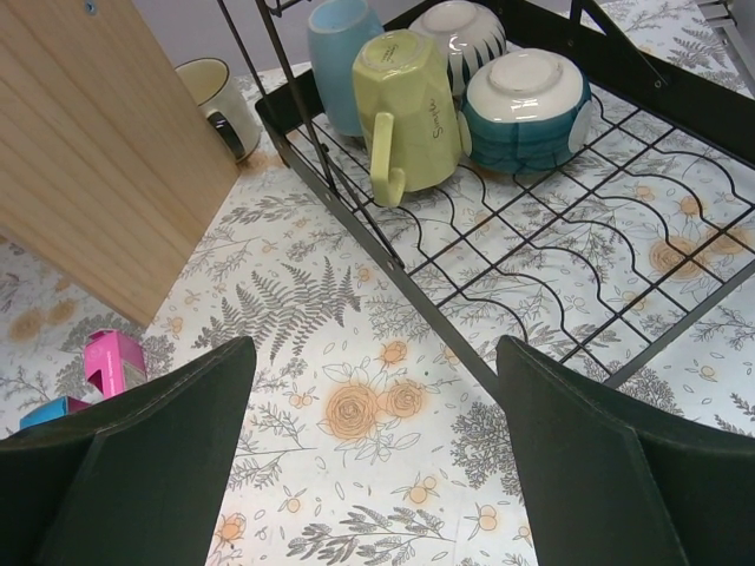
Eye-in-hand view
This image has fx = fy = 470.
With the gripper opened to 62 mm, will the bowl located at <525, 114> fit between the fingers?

Nope.

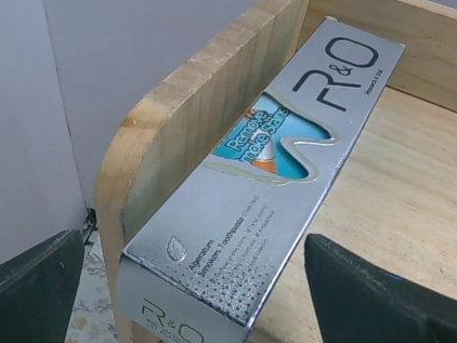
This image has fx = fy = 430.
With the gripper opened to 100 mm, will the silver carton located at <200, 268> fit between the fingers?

Yep.

